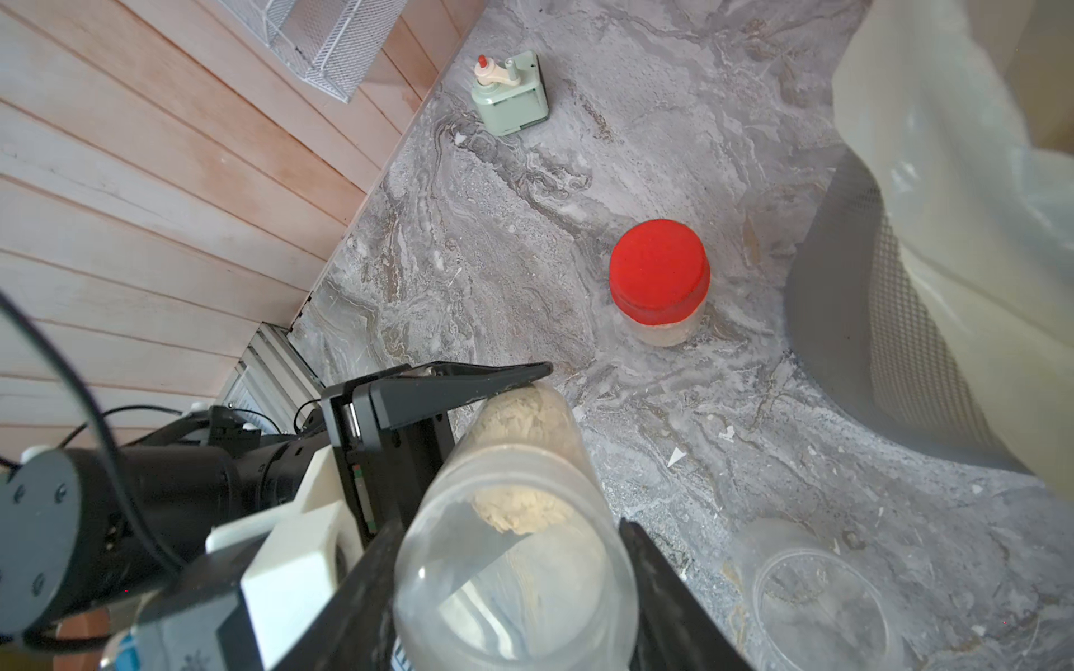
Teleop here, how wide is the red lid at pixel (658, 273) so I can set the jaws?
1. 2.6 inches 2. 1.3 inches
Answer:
1
